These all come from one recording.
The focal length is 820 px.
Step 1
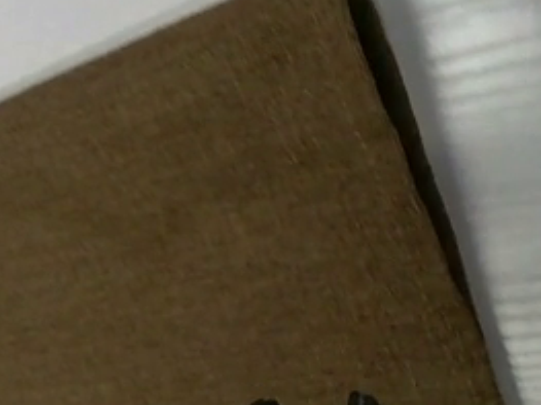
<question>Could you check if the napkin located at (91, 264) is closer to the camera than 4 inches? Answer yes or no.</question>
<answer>no</answer>
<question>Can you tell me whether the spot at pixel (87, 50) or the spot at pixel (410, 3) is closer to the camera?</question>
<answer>the spot at pixel (410, 3)</answer>
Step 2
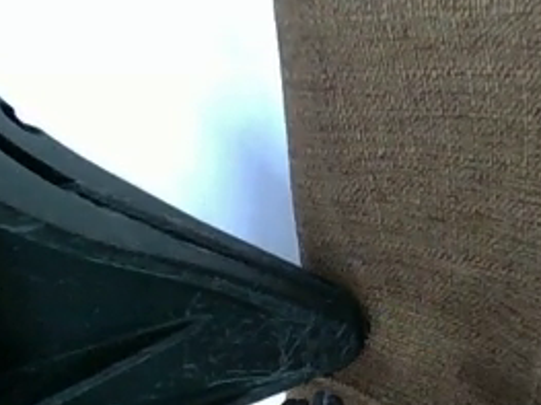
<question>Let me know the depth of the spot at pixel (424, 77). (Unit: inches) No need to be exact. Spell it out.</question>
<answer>six inches</answer>
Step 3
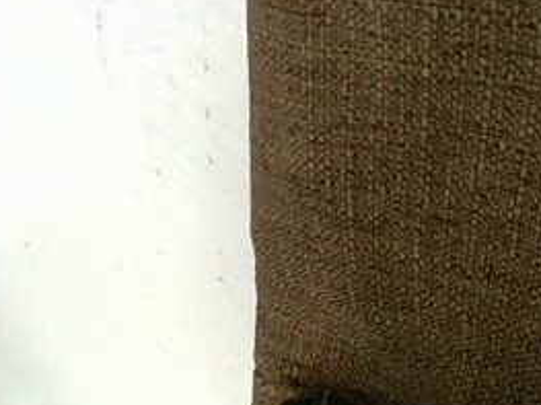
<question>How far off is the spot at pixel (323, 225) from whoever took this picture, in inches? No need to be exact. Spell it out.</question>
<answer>five inches</answer>
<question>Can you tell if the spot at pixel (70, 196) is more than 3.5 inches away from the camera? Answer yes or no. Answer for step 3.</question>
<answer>yes</answer>
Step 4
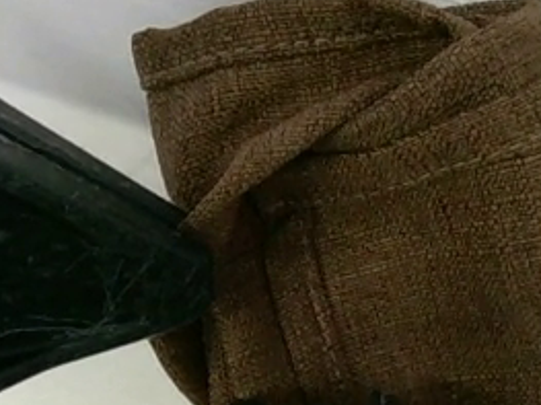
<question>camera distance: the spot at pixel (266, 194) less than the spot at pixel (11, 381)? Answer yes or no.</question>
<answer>no</answer>
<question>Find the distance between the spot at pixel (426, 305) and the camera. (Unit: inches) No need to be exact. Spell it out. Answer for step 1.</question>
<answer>eight inches</answer>
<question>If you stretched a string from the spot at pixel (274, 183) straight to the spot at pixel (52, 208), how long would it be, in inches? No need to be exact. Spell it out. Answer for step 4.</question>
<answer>two inches</answer>
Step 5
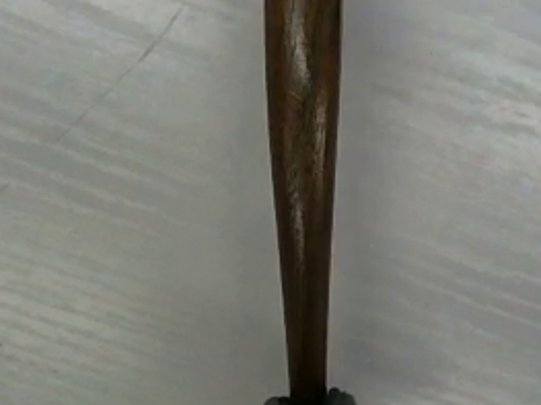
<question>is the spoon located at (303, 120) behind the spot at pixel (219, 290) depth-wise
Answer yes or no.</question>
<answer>no</answer>
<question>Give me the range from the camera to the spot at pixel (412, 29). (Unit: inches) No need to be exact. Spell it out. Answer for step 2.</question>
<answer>six inches</answer>
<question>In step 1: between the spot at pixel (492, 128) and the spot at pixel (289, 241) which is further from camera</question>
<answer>the spot at pixel (289, 241)</answer>
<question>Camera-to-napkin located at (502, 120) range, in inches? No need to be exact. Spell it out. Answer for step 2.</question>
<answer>five inches</answer>
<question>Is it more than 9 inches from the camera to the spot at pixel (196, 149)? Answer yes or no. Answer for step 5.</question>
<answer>no</answer>
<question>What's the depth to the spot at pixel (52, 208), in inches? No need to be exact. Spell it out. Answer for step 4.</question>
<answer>five inches</answer>
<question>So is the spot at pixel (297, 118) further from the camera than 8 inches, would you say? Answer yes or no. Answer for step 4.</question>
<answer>no</answer>
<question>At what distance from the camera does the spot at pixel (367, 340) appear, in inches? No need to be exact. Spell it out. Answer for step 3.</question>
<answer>five inches</answer>
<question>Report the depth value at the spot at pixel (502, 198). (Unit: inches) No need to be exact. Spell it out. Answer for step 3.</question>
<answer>four inches</answer>
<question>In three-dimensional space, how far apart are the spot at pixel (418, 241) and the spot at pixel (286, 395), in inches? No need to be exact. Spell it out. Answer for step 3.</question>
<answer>two inches</answer>
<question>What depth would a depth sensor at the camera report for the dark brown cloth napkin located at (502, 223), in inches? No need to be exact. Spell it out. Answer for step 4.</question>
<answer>five inches</answer>
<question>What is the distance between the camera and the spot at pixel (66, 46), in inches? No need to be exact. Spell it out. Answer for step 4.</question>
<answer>eight inches</answer>
